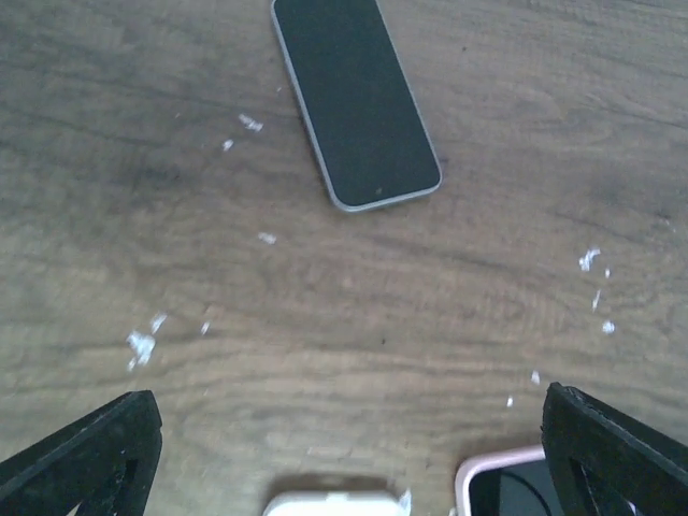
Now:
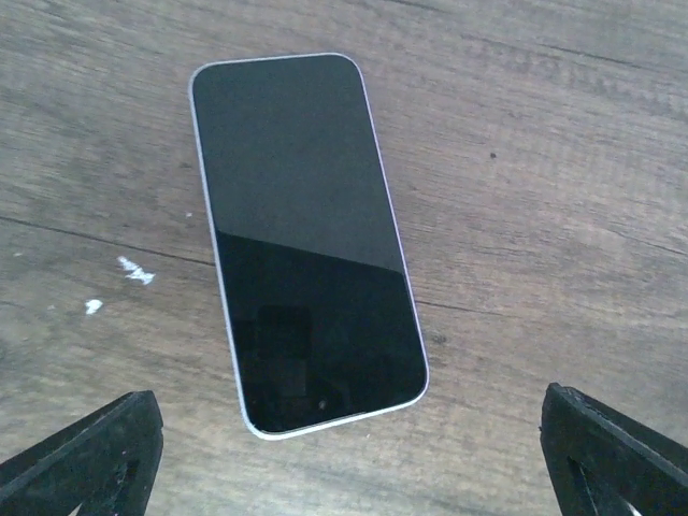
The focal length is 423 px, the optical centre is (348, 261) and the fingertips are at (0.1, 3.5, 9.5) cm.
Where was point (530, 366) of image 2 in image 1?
[504, 175]
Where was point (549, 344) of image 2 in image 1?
[514, 162]
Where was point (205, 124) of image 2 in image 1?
[285, 31]
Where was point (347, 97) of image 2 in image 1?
[371, 19]
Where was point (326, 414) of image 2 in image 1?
[381, 196]
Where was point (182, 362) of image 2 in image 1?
[287, 176]
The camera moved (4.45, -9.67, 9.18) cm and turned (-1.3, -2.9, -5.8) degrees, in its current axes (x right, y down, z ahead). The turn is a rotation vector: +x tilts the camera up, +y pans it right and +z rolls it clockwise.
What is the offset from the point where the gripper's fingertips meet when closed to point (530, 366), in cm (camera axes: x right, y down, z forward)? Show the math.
Match in image 1: (504, 175)
Lens distortion: small
With the camera's turn undone = (504, 175) rotated by (1.3, 2.9, 5.8) degrees = (538, 181)
Parallax in y = 181 - 366 = -185 px
Pixels from centre = 181 - 261 = -80 px
Depth = (focal length * move down - pixels from centre * move ahead) / parallax = (423 * (-9.67) - (-80) * 9.18) / (-185) = (-4090.41 - (-734.4)) / (-185) = -3356.01 / (-185) = 18.1 cm
Right of the camera = (x - centre x) * depth / focal length = (530 - 348) * 18.1 / 423 = 7.8 cm
Down from the camera = (y - centre y) * depth / focal length = (366 - 261) * 18.1 / 423 = 4.5 cm
Offset = (right, down, depth) - fingertips = (7.8, 4.5, 18.1) - (0.1, 3.5, 9.5) = (7.7, 1.0, 8.6) cm
Between the fingers? no
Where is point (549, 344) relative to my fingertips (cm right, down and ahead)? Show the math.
Match in image 1: (514, 162)
Lens distortion: small
With the camera's turn undone = (514, 162) rotated by (1.3, 2.9, 5.8) degrees = (550, 168)
Parallax in y = 168 - 344 = -176 px
Pixels from centre = 168 - 261 = -93 px
Depth = (focal length * move down - pixels from centre * move ahead) / parallax = (423 * (-9.67) - (-93) * 9.18) / (-176) = (-4090.41 - (-853.74)) / (-176) = -3236.67 / (-176) = 18.4 cm
Right of the camera: about 8.9 cm
Down from the camera: about 3.6 cm
Offset = (right, down, depth) - fingertips = (8.9, 3.6, 18.4) - (0.1, 3.5, 9.5) = (8.8, 0.1, 8.9) cm
Between the fingers? no
